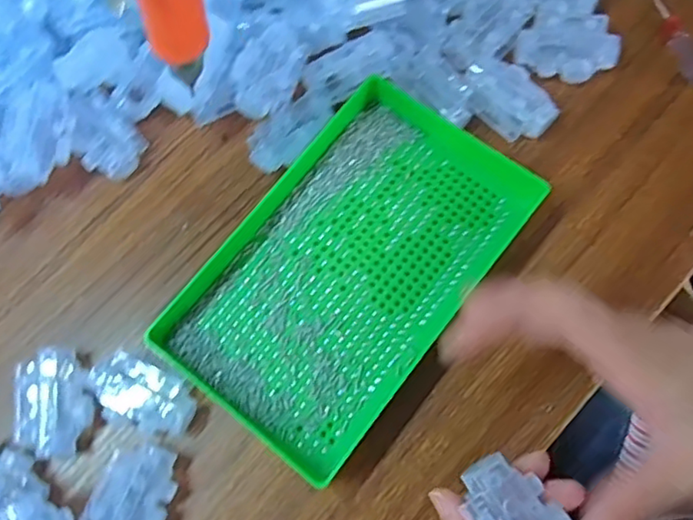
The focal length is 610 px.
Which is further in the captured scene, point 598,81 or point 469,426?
point 598,81

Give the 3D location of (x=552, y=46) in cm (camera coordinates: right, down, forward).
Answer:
(14.8, -15.4, 45.5)

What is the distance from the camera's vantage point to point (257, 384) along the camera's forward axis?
0.393 m

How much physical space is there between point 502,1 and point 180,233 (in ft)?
0.986

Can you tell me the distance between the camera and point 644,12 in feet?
1.579

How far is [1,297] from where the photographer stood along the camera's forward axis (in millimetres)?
417

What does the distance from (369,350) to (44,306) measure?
0.231 metres

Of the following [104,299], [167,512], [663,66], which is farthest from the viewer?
[663,66]

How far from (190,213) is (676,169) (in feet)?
1.168

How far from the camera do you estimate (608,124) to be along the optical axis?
46.8cm

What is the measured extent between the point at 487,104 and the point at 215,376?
0.902ft

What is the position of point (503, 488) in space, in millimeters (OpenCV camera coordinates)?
(78, 114, 305)

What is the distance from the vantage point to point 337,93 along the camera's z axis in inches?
17.78

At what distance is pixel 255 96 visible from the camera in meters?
0.428

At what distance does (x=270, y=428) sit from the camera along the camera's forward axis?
38.3 cm

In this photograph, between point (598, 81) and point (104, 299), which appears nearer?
point (104, 299)

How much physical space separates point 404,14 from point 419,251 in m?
0.180

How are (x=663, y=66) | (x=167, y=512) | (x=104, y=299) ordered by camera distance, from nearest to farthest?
(x=167, y=512), (x=104, y=299), (x=663, y=66)

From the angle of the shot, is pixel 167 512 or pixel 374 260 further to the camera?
pixel 374 260

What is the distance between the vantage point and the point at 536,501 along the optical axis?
30.8 centimetres

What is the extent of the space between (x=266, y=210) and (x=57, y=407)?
0.622 ft

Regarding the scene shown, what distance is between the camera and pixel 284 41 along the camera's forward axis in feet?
1.452

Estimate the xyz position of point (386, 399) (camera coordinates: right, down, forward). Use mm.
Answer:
(26, 90, 392)
